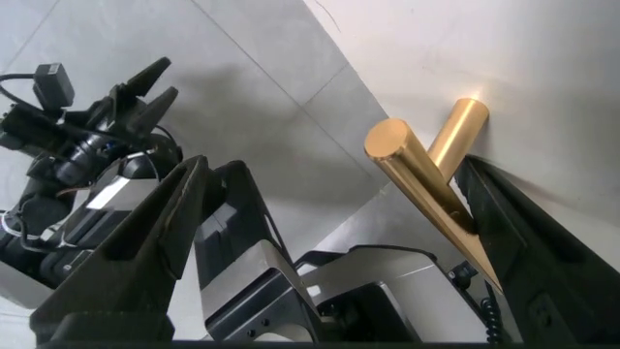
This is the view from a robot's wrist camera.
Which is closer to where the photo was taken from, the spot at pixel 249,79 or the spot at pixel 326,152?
Looks like the spot at pixel 249,79.
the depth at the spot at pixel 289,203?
Maybe 77.9 cm.
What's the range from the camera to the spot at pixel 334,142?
About 69.4 cm from the camera.
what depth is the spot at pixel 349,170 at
75.9 cm or so.
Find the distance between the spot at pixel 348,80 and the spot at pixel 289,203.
Close to 32.9 cm.
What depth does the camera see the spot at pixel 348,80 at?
That's 60.1 cm.
